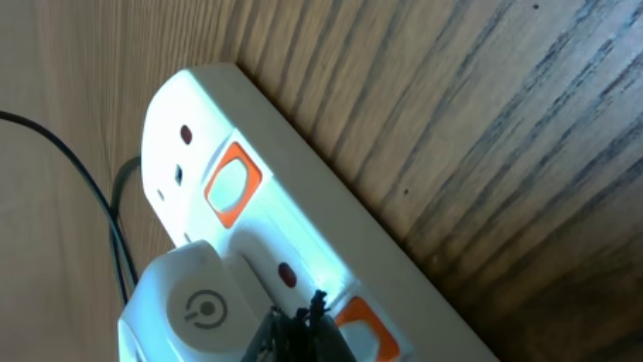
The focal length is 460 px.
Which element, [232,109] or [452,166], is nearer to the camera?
[452,166]

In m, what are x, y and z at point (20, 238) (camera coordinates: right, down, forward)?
(-0.365, 0.069, 0.544)

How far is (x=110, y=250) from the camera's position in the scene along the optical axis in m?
0.354

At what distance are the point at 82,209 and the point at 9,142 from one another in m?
0.109

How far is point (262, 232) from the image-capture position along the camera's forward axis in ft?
0.400

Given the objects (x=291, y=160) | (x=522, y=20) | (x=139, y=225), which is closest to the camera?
(x=522, y=20)

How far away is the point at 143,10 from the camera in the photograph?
20.0cm

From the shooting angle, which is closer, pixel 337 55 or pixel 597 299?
pixel 597 299

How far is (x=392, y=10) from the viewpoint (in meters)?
0.101

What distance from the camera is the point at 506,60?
0.279 feet

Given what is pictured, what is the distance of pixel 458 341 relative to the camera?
10.3cm

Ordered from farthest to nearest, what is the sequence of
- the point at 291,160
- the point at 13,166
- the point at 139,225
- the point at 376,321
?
the point at 13,166
the point at 139,225
the point at 291,160
the point at 376,321

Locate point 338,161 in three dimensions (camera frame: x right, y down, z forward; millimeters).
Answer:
(5, -5, 128)

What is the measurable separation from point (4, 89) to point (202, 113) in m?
0.360

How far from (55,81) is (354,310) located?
1.177 feet

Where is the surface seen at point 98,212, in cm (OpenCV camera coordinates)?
(-18.2, 2.6, 36.8)

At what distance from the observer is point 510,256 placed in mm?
96

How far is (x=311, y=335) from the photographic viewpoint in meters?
0.080

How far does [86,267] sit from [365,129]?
44.9cm

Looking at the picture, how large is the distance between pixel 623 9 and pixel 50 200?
583 millimetres

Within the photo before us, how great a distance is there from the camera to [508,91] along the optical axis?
8.6cm
